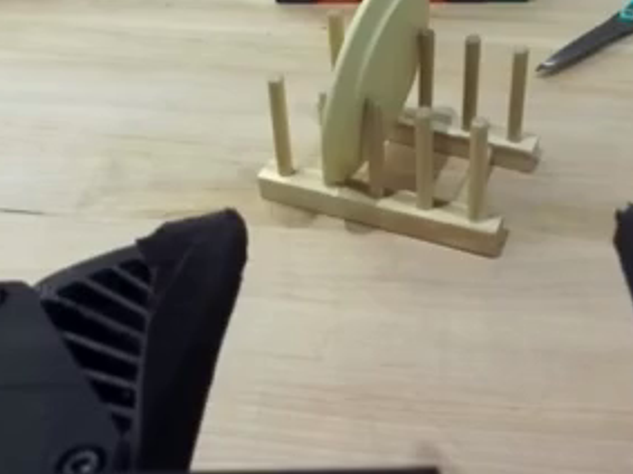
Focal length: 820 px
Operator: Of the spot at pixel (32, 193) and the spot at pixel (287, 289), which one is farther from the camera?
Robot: Ranking the spot at pixel (287, 289) and the spot at pixel (32, 193) by depth, the farther comes out as the spot at pixel (32, 193).
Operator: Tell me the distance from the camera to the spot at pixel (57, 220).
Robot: The camera is separated from the spot at pixel (57, 220) by 43.3 centimetres.
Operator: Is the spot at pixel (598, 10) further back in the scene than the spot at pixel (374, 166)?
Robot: yes
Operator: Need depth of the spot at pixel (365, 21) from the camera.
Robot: The depth of the spot at pixel (365, 21) is 34.1 centimetres.
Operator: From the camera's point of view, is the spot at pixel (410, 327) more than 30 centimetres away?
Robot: yes
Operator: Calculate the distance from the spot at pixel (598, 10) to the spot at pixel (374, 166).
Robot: The direct distance between the spot at pixel (598, 10) and the spot at pixel (374, 166) works out to 25.8 centimetres.
